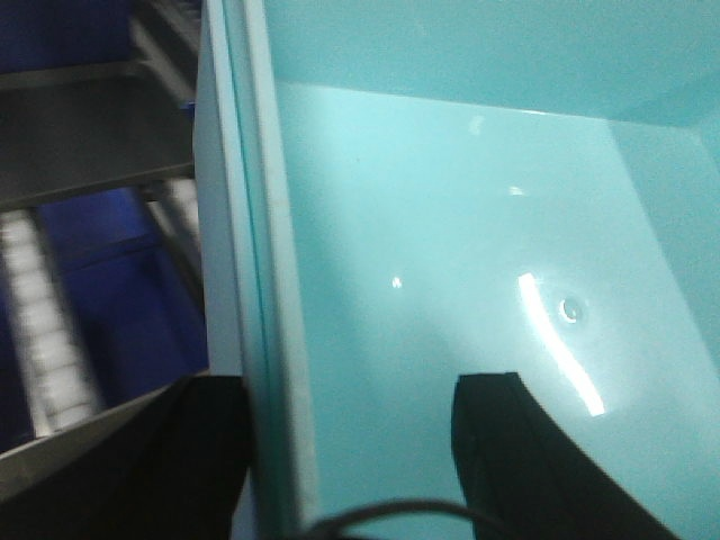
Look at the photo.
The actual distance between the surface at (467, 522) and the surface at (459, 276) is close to 0.095 m.
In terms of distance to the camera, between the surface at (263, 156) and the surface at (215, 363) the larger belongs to the surface at (215, 363).
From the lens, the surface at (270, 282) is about 0.111 m away.
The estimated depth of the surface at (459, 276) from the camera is 0.239 m.
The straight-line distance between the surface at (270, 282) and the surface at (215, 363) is 0.099 m.
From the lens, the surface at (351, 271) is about 0.228 m away.
